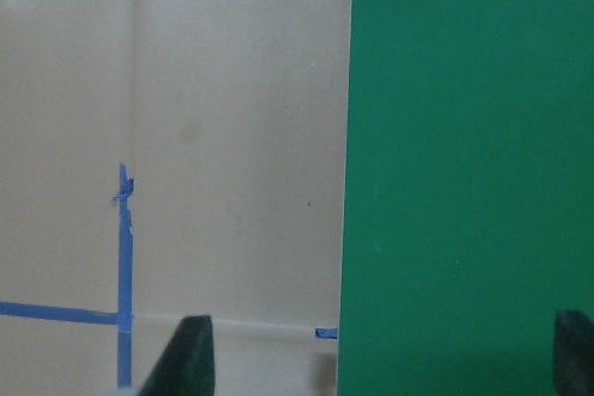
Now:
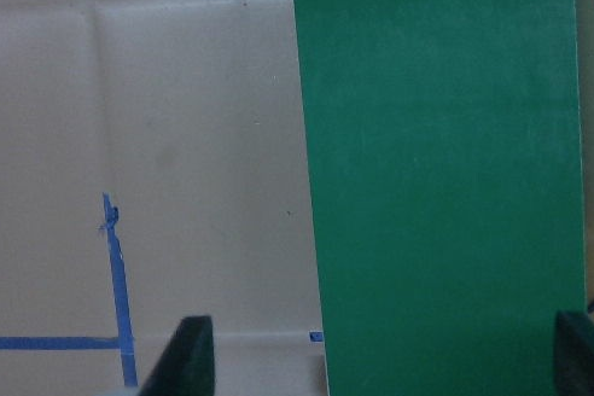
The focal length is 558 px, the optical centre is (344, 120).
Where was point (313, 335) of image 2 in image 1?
[318, 331]
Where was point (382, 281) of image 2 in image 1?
[407, 282]
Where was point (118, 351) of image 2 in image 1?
[116, 328]
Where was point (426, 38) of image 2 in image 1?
[483, 38]
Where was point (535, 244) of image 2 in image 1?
[569, 260]
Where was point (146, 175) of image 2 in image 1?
[168, 149]
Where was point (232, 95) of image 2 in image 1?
[266, 78]
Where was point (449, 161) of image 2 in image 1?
[491, 166]
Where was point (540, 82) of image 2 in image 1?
[593, 96]
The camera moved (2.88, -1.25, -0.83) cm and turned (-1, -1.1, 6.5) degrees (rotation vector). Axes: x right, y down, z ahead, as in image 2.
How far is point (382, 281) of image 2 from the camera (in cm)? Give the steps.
In image 1: (407, 282)
Lens distortion: small
With the camera's turn undone = (407, 282) rotated by (1, 1.1, -6.5) degrees = (435, 263)
Disparity in x = 435 - 382 = 53 px
Pixels from centre = 435 - 344 = 91 px
Depth = (focal length · move right - pixels from centre · move ahead) / disparity = (558 · 2.88 - 91 · (-0.83)) / 53 = (1607.04 - (-75.53)) / 53 = 1682.57 / 53 = 31.7 cm
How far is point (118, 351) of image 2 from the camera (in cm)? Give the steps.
In image 1: (116, 328)
Lens distortion: small
With the camera's turn undone = (116, 328) rotated by (1, 1.1, -6.5) degrees = (154, 339)
Disparity in x = 154 - 118 = 36 px
Pixels from centre = 154 - 344 = -190 px
Depth = (focal length · move right - pixels from centre · move ahead) / disparity = (558 · 2.88 - (-190) · (-0.83)) / 36 = (1607.04 - 157.7) / 36 = 1449.34 / 36 = 40.3 cm
